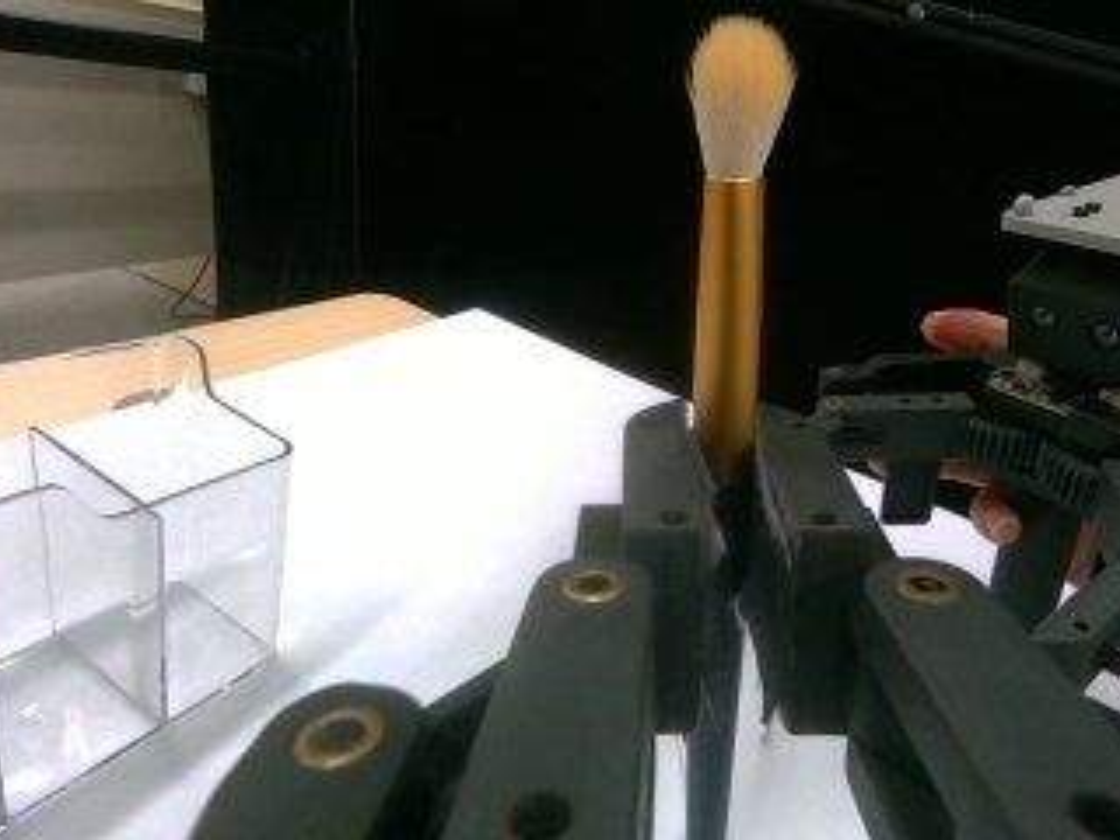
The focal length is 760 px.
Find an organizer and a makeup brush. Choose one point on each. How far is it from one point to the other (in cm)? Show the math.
Organizer: pixel (127, 575), depth: about 19.5 cm
Makeup brush: pixel (740, 85), depth: about 8.6 cm
Difference in the image plane: about 16.5 cm
Depth difference = 19.5 - 8.6 = 10.9 cm
Distance = sqrt(difference in the image plane^2 + depth difference^2) = sqrt(16.5^2 + 10.9^2) = 19.8 cm
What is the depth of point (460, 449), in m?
0.420
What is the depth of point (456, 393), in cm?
47.7
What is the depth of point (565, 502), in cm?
40.1
